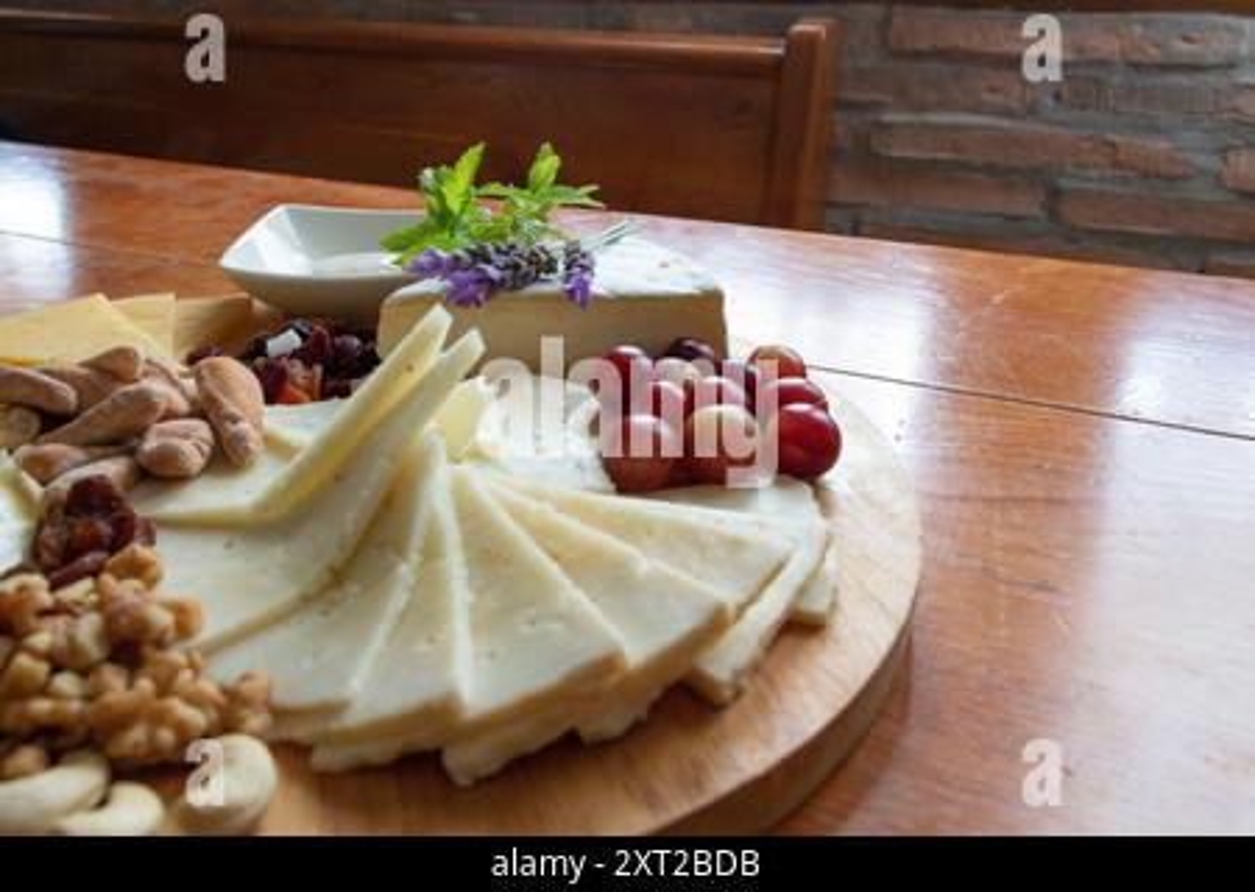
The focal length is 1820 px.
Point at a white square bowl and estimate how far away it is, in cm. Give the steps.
Pixel: (319, 260)
Edges: (218, 260), (411, 277)
Span in the image = sqrt((411 - 218)^2 + (277 - 260)^2) = 194 px
Real span ≈ 7.2 cm
Depth = focal length * real span / span in the image = 1820 * 7.2 / 194 = 67.5 cm
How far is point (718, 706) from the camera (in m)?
0.470
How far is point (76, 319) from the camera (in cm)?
63.4
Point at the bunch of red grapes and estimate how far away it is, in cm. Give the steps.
Pixel: (709, 416)
Edges: (601, 416), (835, 422)
Span in the image = sqrt((835 - 601)^2 + (422 - 416)^2) = 234 px
Real span ≈ 7.1 cm
Depth = focal length * real span / span in the image = 1820 * 7.1 / 234 = 55.2 cm
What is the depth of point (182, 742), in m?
0.445
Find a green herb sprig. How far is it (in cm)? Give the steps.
Pixel: (478, 218)
Edges: (383, 238), (595, 188)
Span in the image = sqrt((595 - 383)^2 + (238 - 188)^2) = 218 px
Real span ≈ 7.7 cm
Depth = focal length * real span / span in the image = 1820 * 7.7 / 218 = 64.3 cm
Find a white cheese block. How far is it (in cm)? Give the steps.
Pixel: (609, 319)
Edges: (380, 327), (720, 299)
Span in the image = sqrt((720 - 380)^2 + (327 - 299)^2) = 341 px
Real span ≈ 11.8 cm
Depth = focal length * real span / span in the image = 1820 * 11.8 / 341 = 63.0 cm
